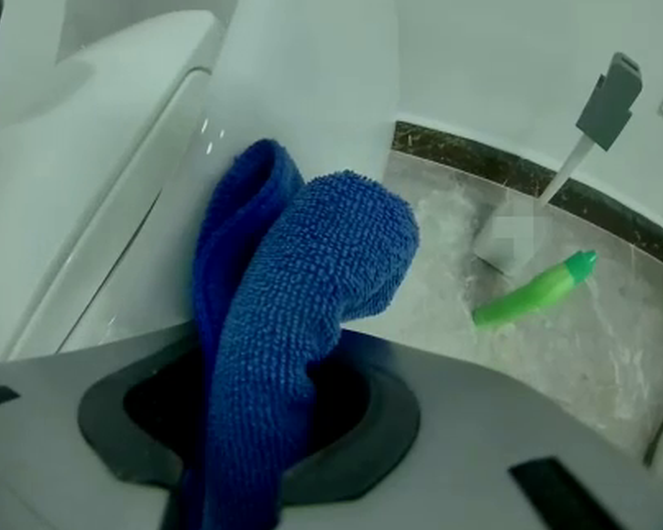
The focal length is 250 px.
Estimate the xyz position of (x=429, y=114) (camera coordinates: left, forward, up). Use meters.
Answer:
(-0.241, 0.507, 0.324)

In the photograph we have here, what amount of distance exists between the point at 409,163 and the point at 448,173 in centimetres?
10.1

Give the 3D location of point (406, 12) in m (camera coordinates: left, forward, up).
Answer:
(-0.175, 0.318, 0.434)

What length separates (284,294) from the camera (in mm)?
72

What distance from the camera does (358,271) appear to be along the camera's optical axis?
0.080 m

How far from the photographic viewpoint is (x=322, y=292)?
75 millimetres

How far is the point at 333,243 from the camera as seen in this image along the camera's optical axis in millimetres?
77

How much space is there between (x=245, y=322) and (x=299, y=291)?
0.060 feet

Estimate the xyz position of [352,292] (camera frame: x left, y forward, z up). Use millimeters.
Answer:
(-6, 80, -9)

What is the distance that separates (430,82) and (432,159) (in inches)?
7.83

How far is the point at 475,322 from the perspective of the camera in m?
0.488

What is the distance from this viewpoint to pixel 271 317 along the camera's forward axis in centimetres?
7.1

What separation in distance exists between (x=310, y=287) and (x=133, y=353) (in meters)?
0.060

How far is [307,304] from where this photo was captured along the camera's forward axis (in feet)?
0.240

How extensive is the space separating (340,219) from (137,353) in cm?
7.9

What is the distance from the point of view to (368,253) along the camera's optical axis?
8.1cm

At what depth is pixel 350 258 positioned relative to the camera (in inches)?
3.08

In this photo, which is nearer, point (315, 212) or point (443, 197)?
point (315, 212)

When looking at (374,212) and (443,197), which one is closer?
(374,212)

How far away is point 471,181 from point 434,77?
265mm
